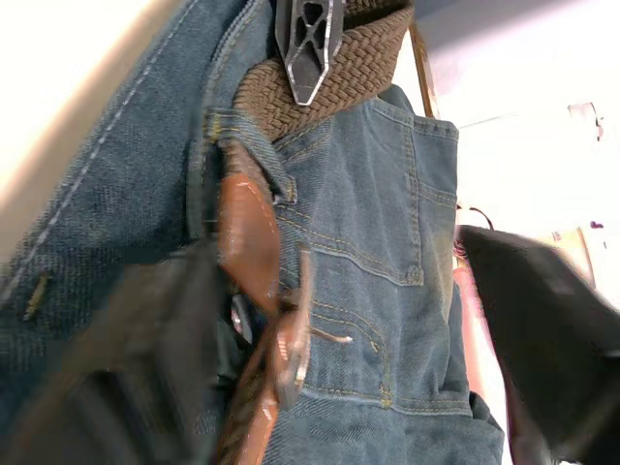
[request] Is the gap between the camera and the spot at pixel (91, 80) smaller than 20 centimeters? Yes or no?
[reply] Yes.
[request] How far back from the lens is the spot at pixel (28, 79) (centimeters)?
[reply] 10.5 centimeters, roughly.
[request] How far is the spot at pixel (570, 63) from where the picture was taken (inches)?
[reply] It's 29.6 inches away.
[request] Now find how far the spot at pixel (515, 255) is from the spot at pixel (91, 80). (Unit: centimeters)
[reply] Best guess: 13.1 centimeters.
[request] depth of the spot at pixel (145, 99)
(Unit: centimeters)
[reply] I'd say 11.5 centimeters.
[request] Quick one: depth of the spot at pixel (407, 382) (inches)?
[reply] 11.3 inches from the camera.
